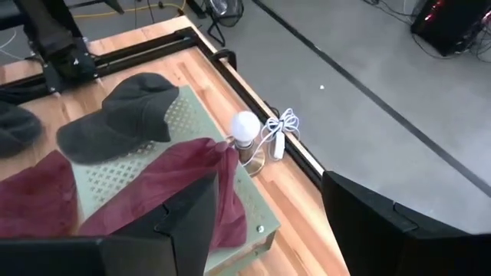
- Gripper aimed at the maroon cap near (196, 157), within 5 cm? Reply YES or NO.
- NO
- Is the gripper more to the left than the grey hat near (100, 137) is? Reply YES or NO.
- NO
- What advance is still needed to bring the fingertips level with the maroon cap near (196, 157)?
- 6.5 in
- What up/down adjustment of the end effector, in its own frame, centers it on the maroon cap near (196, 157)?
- down: 2.6 in
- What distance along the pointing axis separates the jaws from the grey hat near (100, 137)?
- 10.5 in
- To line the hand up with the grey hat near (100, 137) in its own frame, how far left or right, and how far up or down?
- left: 9.8 in, then down: 3.2 in
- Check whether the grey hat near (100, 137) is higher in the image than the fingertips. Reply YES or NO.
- YES
